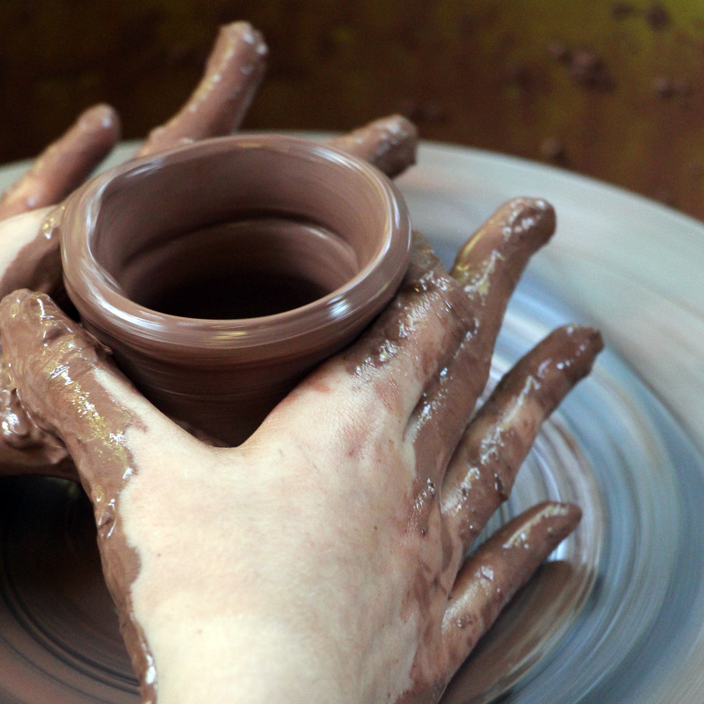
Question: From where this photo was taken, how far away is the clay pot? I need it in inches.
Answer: The camera is 17.0 inches from the clay pot.

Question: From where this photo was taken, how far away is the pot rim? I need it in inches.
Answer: The camera is 13.9 inches from the pot rim.

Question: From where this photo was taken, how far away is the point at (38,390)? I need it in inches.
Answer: The camera is 14.1 inches from the point at (38,390).

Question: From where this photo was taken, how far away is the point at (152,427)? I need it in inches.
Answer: The camera is 13.8 inches from the point at (152,427).

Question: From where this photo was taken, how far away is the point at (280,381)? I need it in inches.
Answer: The camera is 14.6 inches from the point at (280,381).

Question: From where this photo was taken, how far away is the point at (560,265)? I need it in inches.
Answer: The camera is 20.9 inches from the point at (560,265).

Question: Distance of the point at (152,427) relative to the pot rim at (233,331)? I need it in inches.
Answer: My estimate is 1.4 inches.

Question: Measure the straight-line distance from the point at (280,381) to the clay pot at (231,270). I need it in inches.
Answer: My estimate is 3.0 inches.

